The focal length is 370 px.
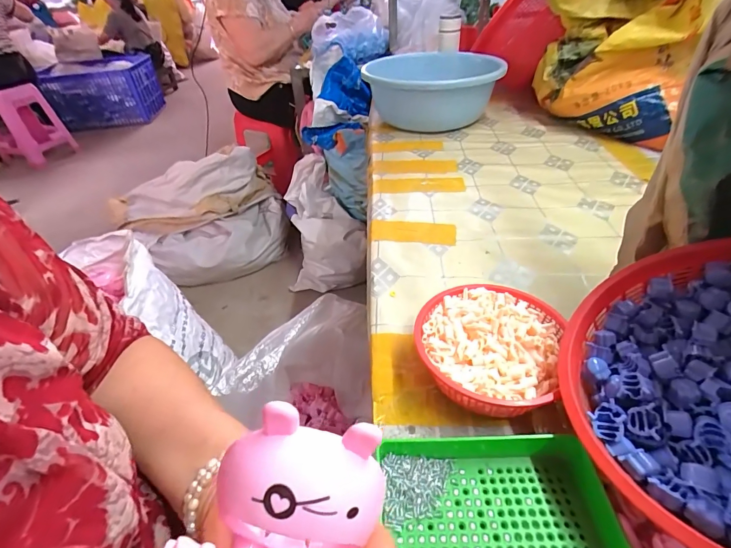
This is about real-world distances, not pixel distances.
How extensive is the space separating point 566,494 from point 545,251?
311mm

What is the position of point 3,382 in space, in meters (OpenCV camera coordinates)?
(-0.168, 0.050, 0.172)

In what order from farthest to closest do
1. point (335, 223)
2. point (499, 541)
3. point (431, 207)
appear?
point (335, 223)
point (431, 207)
point (499, 541)

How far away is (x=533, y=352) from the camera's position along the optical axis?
32.3 centimetres

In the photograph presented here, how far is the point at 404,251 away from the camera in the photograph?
20.05 inches

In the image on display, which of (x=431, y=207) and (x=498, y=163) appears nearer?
(x=431, y=207)

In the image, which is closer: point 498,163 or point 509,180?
point 509,180

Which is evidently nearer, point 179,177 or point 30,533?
point 30,533

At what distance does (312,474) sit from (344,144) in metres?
1.162

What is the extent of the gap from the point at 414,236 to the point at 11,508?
466mm

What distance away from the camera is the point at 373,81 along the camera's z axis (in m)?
0.846

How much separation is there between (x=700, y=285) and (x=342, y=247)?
3.415 ft

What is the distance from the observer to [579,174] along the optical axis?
0.667 metres

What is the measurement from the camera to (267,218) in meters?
1.556

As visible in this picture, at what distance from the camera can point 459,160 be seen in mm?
749

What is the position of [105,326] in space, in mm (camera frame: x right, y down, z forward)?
(-199, 40, 283)

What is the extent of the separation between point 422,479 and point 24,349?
0.251 meters

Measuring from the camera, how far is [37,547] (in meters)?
0.165

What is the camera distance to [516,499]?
261mm

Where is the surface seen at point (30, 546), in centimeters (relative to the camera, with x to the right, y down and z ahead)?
(-14.8, 12.1, 16.4)

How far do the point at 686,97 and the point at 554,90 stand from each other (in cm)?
61.3

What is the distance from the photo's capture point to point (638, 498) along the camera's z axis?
0.692 feet

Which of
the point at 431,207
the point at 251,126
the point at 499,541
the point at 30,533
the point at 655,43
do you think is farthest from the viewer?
the point at 251,126
